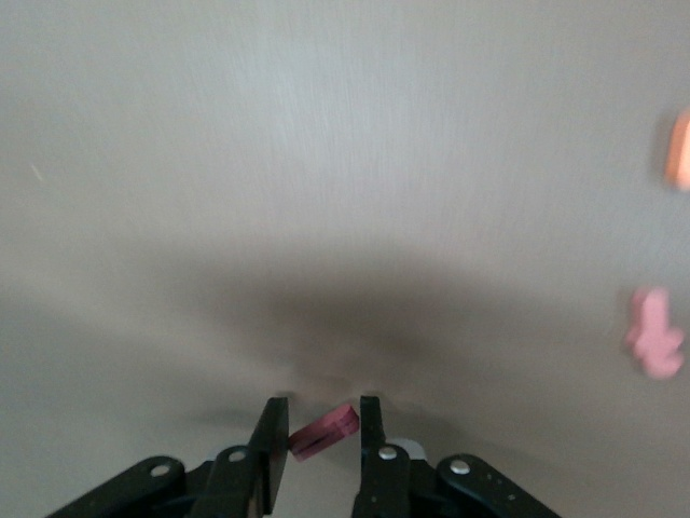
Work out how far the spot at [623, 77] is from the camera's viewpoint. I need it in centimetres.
Approx. 14.9 cm.
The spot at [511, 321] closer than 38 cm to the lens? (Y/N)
Y.
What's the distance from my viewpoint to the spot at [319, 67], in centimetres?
Approx. 14.8 cm.
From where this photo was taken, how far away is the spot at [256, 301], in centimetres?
Approx. 16.0 cm.
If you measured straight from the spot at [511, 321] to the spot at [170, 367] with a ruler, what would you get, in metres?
Approx. 0.134 m.
